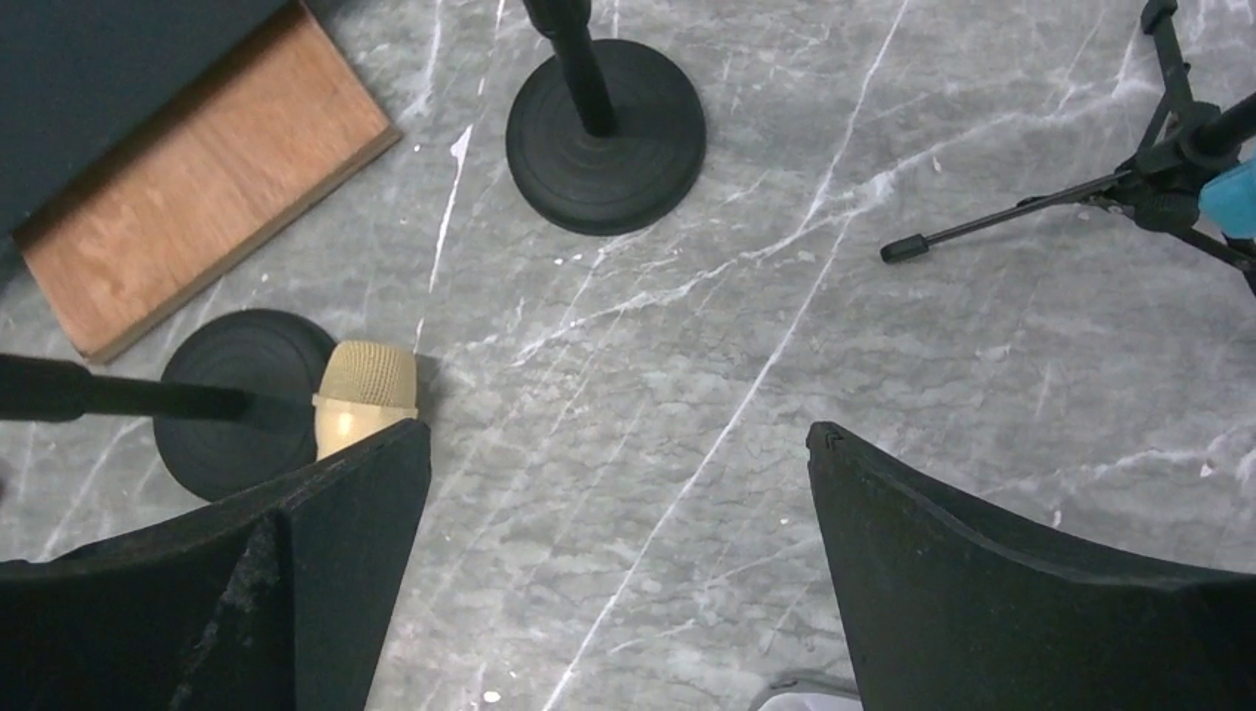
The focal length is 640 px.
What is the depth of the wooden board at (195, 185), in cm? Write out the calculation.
Actual size ≈ 21.8 cm
Edge pixels: (49, 298), (348, 68)
Apparent size = sqrt((348 - 49)^2 + (298 - 68)^2) = 377 px
Depth = focal length * actual size / apparent size = 640 * 21.8 / 377 = 37.0 cm
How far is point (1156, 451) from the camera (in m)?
0.306
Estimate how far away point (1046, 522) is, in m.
0.306
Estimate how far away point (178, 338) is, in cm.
36.9
